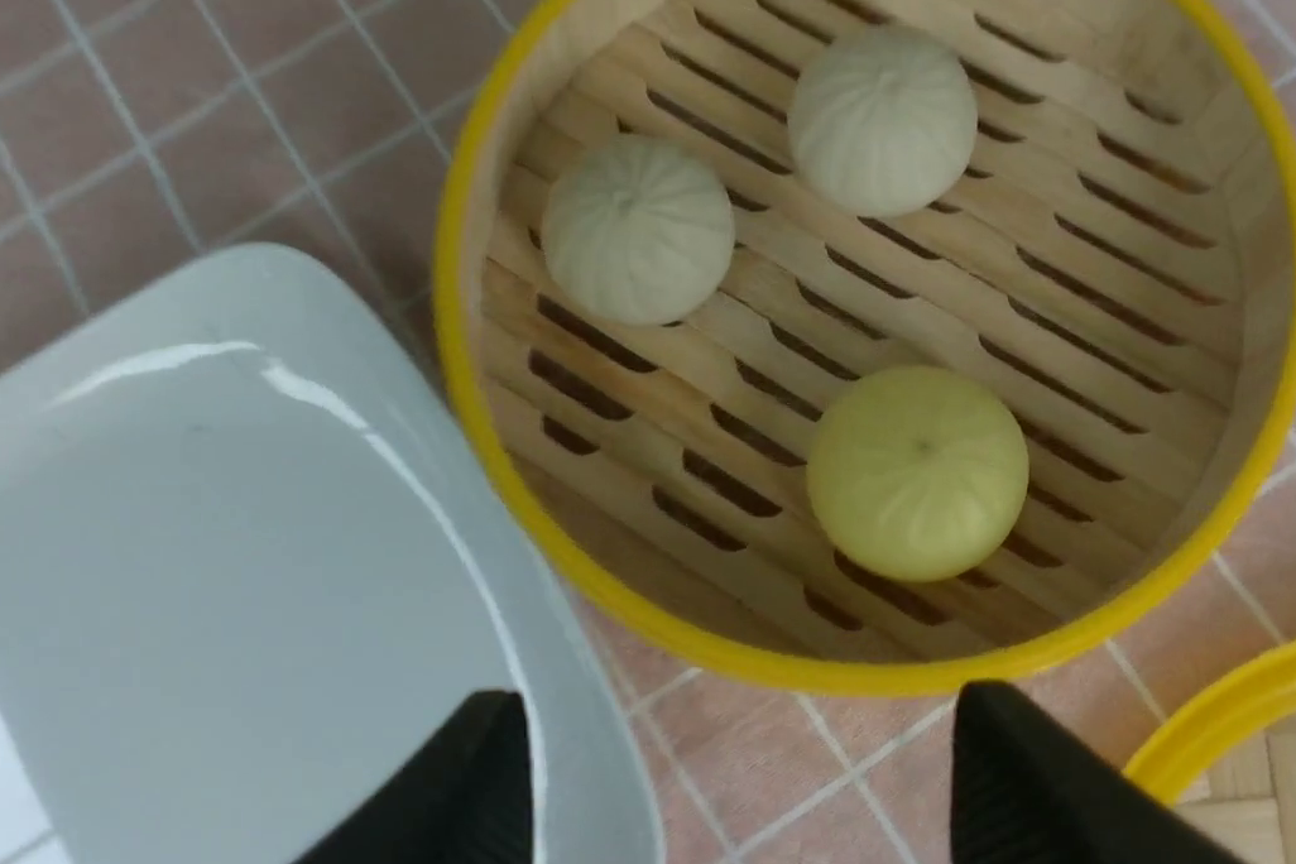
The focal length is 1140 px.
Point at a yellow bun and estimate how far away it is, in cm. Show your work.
Location: (917, 471)
Endpoints: (813, 443), (1023, 506)
Span in the image = √((1023 - 813)² + (506 - 443)²) = 219 px
True span ≈ 5.2 cm
Depth = focal length × true span / span in the image = 1140 × 5.2 / 219 = 27.1 cm
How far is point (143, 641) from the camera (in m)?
0.327
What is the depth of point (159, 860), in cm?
31.6
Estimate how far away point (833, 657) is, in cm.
28.5
